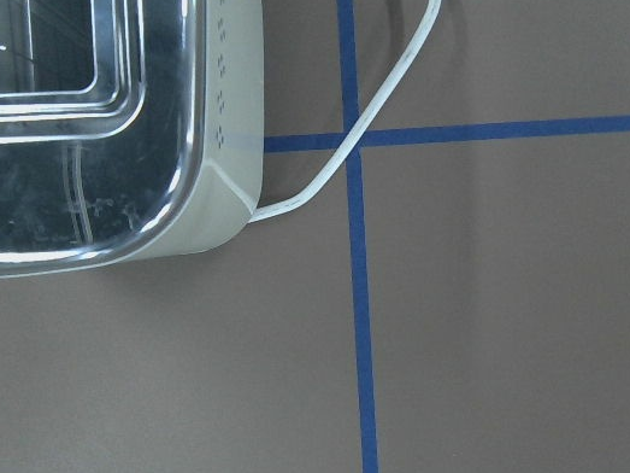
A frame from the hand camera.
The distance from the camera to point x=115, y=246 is 180mm.
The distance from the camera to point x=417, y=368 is 355mm.
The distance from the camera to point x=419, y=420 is 356mm.
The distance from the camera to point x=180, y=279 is 360mm.
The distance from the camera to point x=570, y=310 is 351mm.
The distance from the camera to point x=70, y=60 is 249mm.
